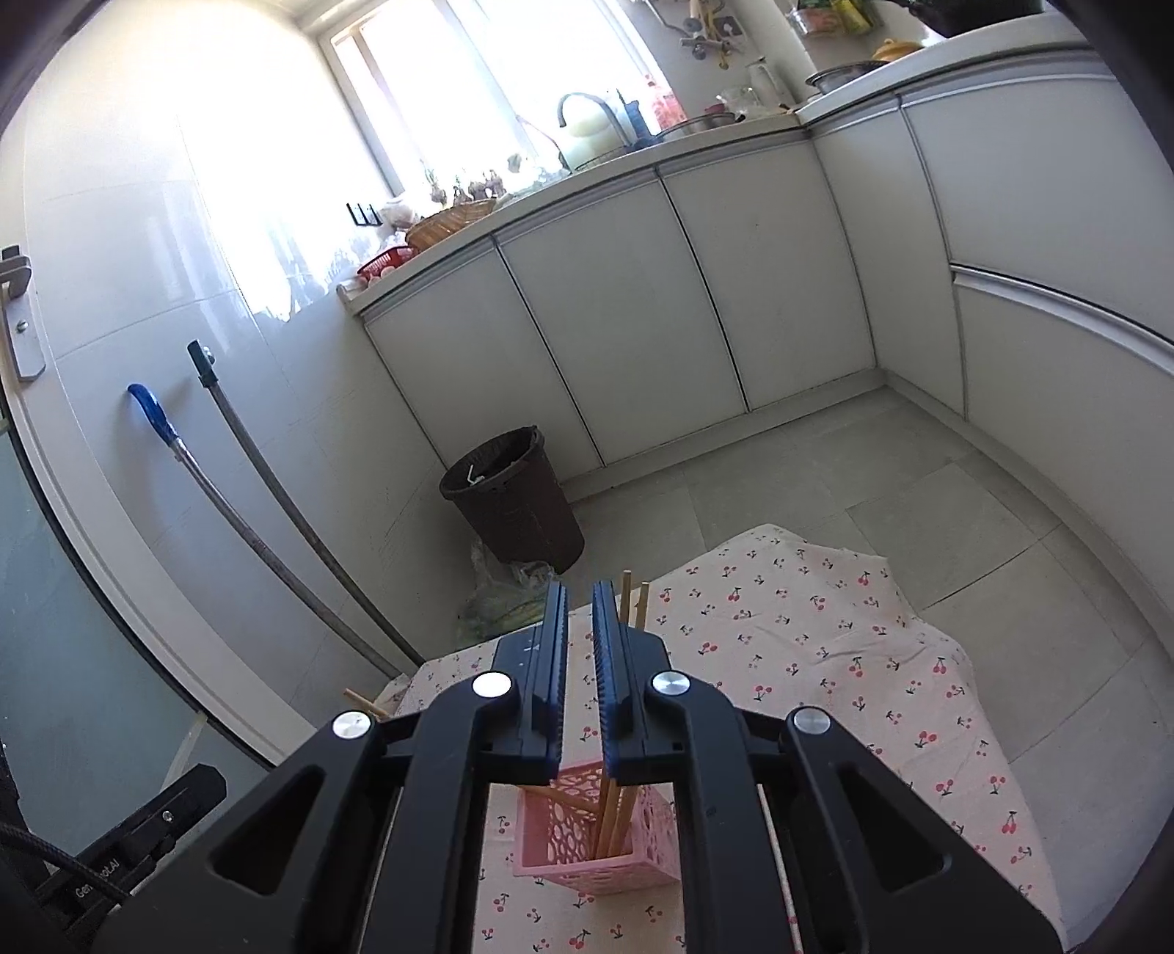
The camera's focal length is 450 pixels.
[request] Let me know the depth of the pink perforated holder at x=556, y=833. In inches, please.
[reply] 9.0 inches
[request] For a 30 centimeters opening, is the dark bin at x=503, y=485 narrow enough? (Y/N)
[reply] Y
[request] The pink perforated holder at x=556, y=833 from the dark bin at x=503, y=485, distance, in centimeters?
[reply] 71.0 centimeters
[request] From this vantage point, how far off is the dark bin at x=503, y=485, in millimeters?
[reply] 889 millimeters
